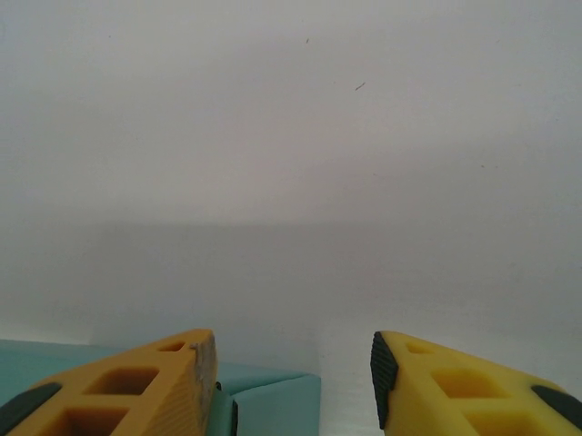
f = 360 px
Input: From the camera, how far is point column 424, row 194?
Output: Approx. 198 mm.
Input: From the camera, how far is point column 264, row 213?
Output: Approx. 222 mm.
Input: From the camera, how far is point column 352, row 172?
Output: Approx. 214 mm.
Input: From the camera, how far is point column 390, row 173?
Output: Approx. 207 mm.
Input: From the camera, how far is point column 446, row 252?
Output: Approx. 185 mm.
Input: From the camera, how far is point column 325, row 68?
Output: Approx. 245 mm.
